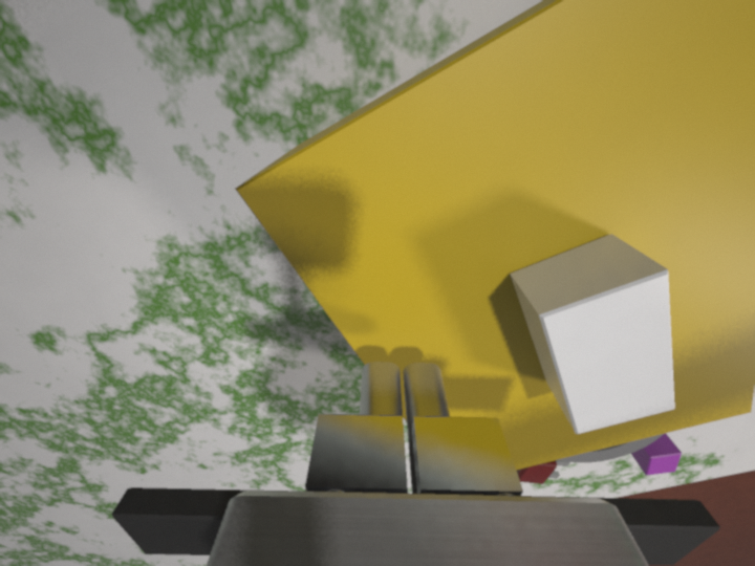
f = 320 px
How far is the fingertip position from the box at (532,191)?
The gap from the gripper tips to the box at (532,191) is around 7.4 cm.
How far is the fingertip position from the block at (659,456)?
The gap from the gripper tips to the block at (659,456) is around 29.9 cm.
How far is the fingertip position from the block at (601,331)?
The gap from the gripper tips to the block at (601,331) is around 6.4 cm.
How far is the fingertip position from the plug?
The gap from the gripper tips to the plug is around 28.2 cm.
How far is the fingertip position from the spot at pixel (284,13)?
The gap from the gripper tips to the spot at pixel (284,13) is around 16.4 cm.
How far is the fingertip position from the spot at pixel (709,96)?
The gap from the gripper tips to the spot at pixel (709,96) is around 11.8 cm.
How far in front of the tool tip does the spot at pixel (261,314) sit along the tool axis, ignoring sideways offset?
The approach depth from the fingertips to the spot at pixel (261,314) is about 10.3 cm.
Horizontal alignment with the spot at pixel (261,314) requires moving which way, left or right?
The side of the gripper that the spot at pixel (261,314) is on is the left.
